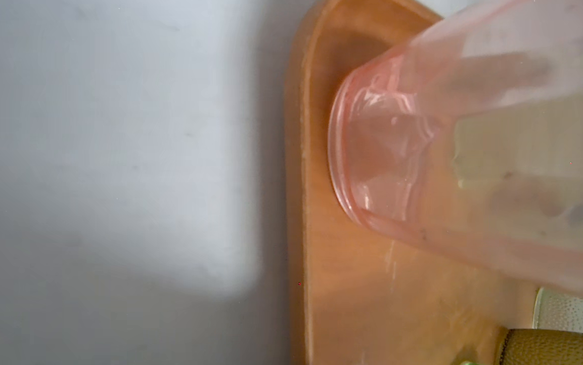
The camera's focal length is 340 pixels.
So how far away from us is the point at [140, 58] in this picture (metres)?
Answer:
roughly 0.071 m
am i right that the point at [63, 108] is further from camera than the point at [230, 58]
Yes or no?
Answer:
no
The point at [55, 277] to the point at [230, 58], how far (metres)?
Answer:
roughly 0.056 m
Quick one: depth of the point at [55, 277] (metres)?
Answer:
roughly 0.062 m
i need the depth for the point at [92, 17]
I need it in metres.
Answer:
roughly 0.065 m
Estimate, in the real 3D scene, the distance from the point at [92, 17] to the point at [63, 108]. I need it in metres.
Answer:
roughly 0.017 m
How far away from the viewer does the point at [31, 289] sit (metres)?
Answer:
roughly 0.060 m
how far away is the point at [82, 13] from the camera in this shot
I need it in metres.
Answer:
roughly 0.064 m
